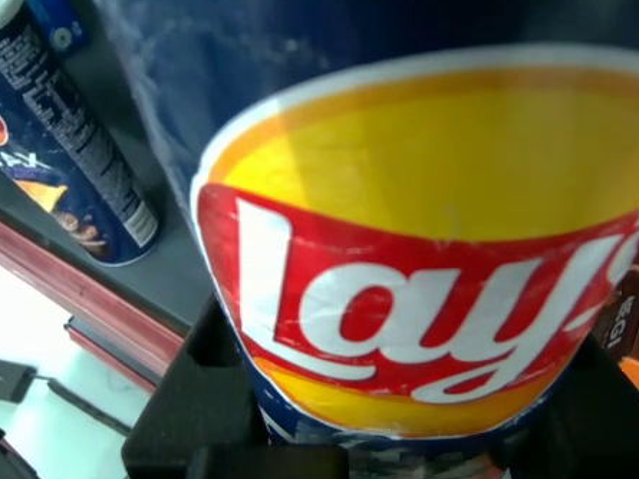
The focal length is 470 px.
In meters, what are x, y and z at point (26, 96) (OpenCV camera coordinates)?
(-0.143, -0.070, 0.236)

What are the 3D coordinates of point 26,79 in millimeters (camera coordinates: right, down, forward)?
(-141, -77, 232)

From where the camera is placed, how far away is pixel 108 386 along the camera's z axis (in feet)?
3.96

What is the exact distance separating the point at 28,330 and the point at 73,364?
0.605ft

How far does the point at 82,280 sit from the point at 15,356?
113.7 cm

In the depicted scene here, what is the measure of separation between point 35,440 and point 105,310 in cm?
105.4

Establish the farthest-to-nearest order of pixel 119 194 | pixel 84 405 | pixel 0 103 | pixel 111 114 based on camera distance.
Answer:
pixel 84 405 > pixel 111 114 > pixel 119 194 > pixel 0 103

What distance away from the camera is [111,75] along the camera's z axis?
514 millimetres

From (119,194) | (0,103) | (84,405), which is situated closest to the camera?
(0,103)

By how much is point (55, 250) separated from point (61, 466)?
39.70 inches

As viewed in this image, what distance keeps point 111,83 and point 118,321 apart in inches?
10.81

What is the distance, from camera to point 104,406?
118.4cm

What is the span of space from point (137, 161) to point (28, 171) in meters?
0.17

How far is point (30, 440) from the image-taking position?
1.18 meters

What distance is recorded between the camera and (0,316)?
134.1cm

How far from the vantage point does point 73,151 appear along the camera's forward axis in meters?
0.27

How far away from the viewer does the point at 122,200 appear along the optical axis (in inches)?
12.73

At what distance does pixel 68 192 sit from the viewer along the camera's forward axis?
0.964 ft

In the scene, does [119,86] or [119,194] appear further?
[119,86]

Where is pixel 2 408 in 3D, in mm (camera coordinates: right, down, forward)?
(-805, 430, 1228)

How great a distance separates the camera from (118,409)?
1.18 meters

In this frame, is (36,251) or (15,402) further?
(15,402)

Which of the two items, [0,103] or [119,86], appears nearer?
[0,103]
